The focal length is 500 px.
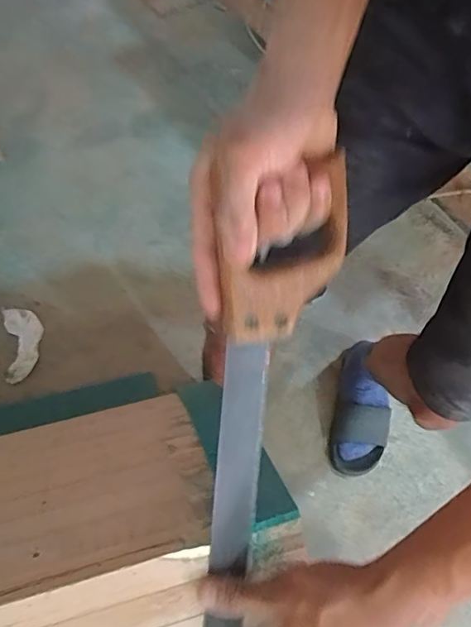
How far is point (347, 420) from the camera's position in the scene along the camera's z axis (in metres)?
0.99

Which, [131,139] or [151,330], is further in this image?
[131,139]

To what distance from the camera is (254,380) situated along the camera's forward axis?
35.1cm

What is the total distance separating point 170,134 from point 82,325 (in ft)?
2.15

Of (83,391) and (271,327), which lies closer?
(271,327)

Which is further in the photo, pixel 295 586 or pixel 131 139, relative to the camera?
pixel 131 139

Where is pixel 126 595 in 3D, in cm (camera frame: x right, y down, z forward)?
(-7.8, 20.2, 35.0)

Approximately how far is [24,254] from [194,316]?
1.393ft

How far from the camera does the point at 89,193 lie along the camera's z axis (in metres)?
1.27

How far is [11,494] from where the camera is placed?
44.5cm

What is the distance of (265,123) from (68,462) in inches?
14.55

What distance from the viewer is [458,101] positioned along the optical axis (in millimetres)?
419

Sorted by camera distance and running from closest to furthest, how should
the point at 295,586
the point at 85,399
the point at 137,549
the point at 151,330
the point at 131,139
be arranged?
the point at 295,586 → the point at 137,549 → the point at 85,399 → the point at 151,330 → the point at 131,139

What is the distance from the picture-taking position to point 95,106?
1480 mm

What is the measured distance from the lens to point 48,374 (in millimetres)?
1022

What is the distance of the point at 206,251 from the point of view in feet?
1.10

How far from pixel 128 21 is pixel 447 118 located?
1420 mm

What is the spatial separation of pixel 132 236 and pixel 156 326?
23.5cm

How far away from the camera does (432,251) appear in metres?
1.27

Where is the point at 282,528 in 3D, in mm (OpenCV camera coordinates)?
(36, 163, 376)

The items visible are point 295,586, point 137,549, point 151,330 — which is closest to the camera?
point 295,586

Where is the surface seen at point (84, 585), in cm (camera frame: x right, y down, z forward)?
(-10.5, 18.9, 34.1)

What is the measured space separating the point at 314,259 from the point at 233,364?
0.09 metres
